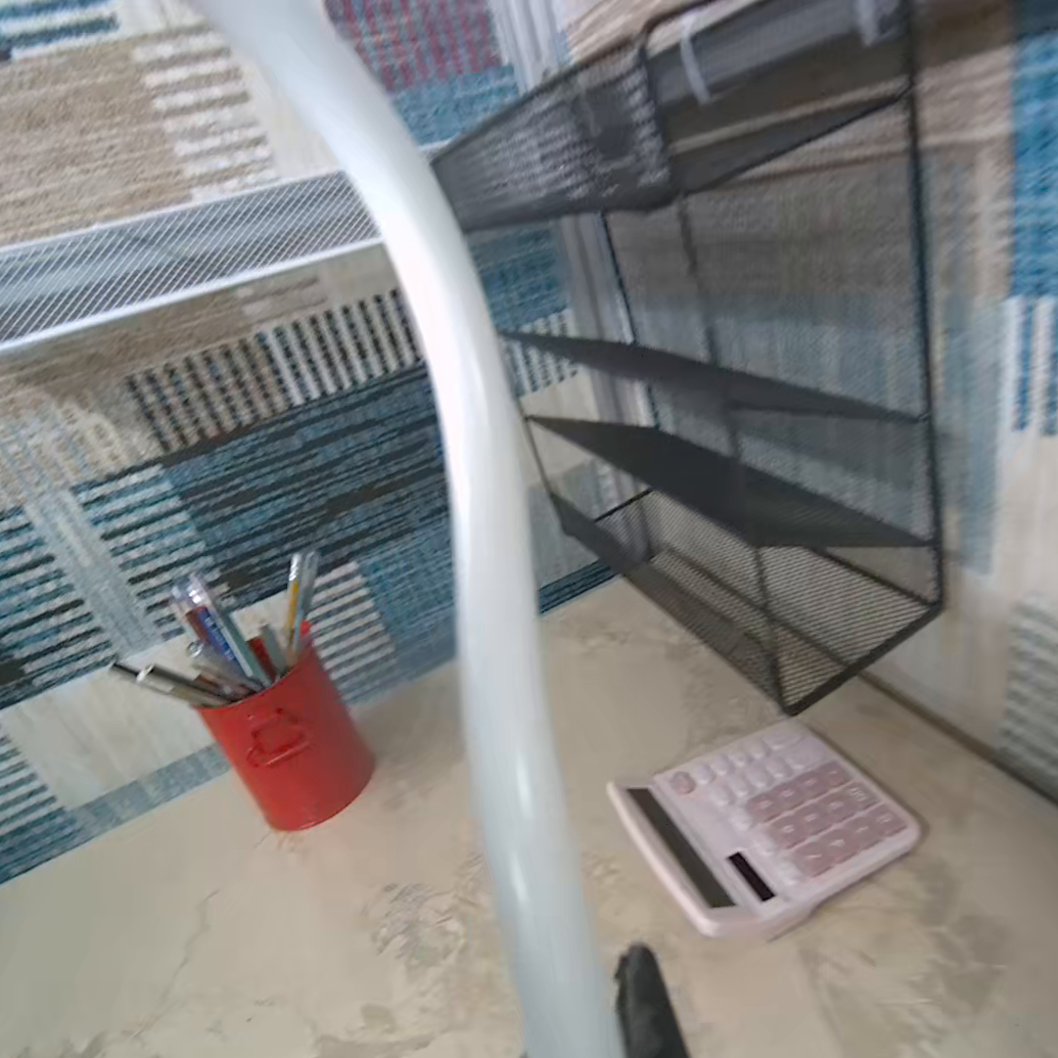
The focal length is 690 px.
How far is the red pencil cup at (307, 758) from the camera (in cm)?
53.3
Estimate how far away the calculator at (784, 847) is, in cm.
42.2
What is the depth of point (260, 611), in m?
0.661
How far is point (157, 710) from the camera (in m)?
0.653
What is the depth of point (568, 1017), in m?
0.065
